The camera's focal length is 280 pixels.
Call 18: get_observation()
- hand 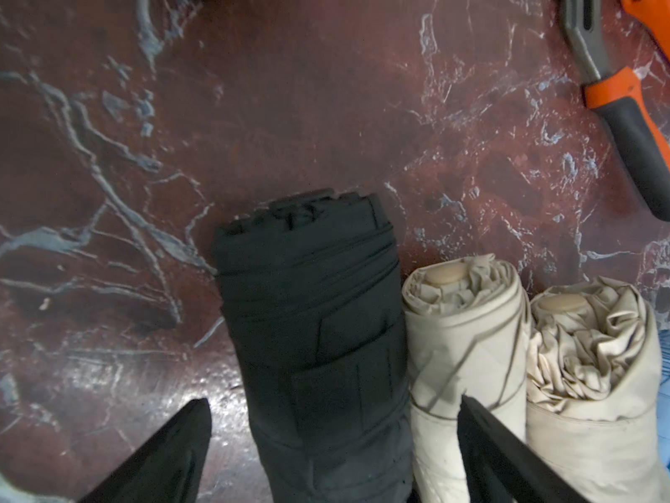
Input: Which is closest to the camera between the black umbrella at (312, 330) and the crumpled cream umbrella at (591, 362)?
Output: the black umbrella
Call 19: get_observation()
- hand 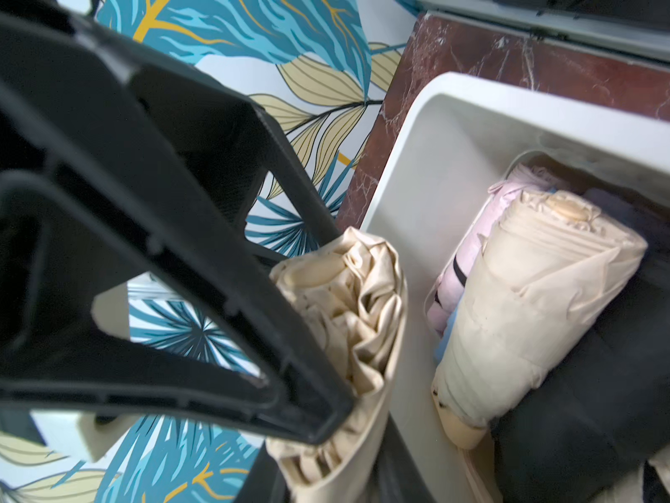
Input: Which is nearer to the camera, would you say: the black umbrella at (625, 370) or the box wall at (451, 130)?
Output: the black umbrella
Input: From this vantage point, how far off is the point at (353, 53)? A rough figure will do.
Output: roughly 0.52 m
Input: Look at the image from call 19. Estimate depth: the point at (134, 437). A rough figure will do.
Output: roughly 0.54 m
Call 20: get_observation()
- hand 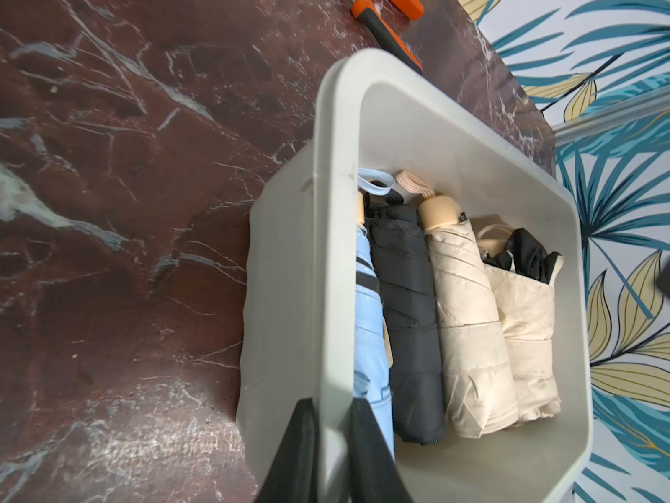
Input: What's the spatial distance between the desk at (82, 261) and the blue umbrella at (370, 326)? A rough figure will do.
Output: roughly 0.17 m
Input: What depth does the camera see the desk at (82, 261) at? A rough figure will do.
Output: roughly 0.16 m
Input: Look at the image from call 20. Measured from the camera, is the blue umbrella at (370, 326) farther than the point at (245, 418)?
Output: no
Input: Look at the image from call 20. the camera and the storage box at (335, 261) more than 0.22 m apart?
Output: no
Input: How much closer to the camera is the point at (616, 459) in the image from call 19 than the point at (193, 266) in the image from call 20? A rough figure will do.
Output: 0.07 m
